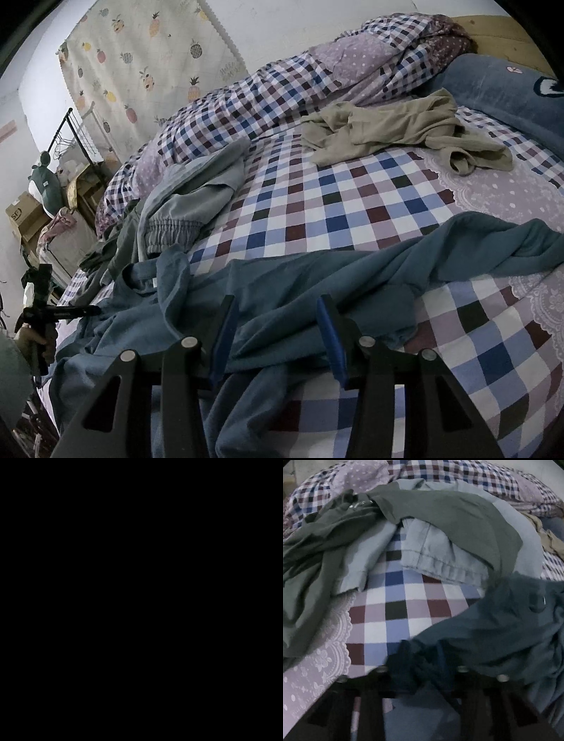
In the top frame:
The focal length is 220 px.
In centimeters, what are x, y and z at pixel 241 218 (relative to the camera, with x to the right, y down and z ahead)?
(-5.3, -3.8, 31.6)

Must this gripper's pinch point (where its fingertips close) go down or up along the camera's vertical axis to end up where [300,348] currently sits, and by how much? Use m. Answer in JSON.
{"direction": "down", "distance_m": 0.031}

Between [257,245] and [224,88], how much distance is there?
914 millimetres

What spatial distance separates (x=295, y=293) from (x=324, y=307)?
65 millimetres

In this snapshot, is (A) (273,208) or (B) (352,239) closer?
(B) (352,239)

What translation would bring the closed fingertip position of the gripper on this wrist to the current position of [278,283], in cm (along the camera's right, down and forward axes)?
(0.0, -0.6, 4.0)

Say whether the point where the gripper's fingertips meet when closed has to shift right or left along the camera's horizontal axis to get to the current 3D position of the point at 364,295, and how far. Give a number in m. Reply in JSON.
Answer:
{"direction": "right", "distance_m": 0.063}

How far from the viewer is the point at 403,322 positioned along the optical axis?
12.5cm

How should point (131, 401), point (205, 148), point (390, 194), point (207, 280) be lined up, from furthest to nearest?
point (205, 148), point (390, 194), point (207, 280), point (131, 401)

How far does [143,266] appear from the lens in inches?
11.15

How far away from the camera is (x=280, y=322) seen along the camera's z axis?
0.135 meters

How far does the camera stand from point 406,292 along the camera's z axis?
135 millimetres

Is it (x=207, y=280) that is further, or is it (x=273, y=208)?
(x=273, y=208)

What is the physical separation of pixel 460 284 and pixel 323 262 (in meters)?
0.124

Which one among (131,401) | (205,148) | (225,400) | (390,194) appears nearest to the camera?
(131,401)

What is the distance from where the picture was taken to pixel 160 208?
11.85 inches

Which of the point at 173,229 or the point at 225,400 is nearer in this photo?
the point at 225,400

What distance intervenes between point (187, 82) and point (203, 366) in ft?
4.339

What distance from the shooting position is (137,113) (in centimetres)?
96.8

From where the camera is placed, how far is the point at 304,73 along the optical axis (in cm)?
50.3

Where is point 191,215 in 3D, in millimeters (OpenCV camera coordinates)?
(-132, -44, 312)

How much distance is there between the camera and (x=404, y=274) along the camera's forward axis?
0.140 meters

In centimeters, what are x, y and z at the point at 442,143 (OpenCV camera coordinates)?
(23.1, -14.2, 21.3)

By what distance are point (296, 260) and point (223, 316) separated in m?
0.096

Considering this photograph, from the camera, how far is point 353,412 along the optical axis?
0.101m

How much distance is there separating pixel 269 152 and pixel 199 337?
1.584ft

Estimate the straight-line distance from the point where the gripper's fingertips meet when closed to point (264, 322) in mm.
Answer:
21
